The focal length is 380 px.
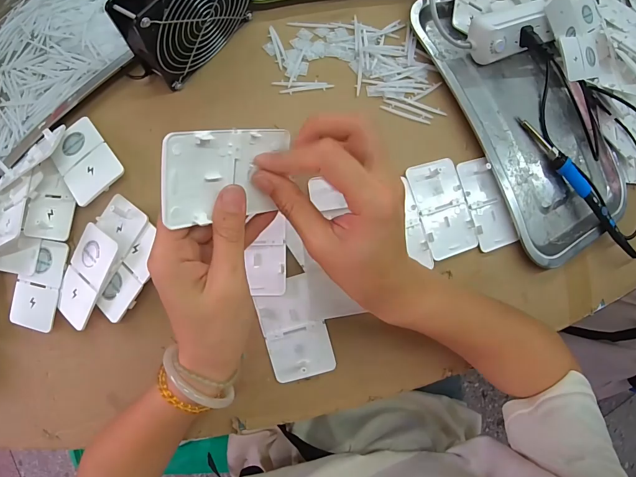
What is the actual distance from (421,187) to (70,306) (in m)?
0.333

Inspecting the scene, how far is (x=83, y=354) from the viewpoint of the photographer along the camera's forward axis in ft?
0.961

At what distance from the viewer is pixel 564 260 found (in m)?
0.341

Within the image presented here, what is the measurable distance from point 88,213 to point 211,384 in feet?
0.661

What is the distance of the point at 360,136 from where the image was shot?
0.214 meters

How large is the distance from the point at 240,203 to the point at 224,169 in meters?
0.022

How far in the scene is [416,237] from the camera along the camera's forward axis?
33.6 centimetres

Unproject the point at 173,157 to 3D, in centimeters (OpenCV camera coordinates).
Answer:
(-7.2, -4.2, 18.2)

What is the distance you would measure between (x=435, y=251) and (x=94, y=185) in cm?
30.9

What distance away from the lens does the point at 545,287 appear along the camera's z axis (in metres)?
0.351

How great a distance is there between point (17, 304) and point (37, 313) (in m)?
0.028

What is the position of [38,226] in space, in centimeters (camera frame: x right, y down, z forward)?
(-25.7, -1.5, 28.5)

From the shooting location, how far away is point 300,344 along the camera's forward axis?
0.316 m

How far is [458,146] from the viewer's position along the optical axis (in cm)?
35.3

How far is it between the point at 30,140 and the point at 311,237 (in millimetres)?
294

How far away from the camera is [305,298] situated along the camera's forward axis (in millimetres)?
316

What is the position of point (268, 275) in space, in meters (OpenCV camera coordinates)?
(-0.041, 0.030, 0.313)

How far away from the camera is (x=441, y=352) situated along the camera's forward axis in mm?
332
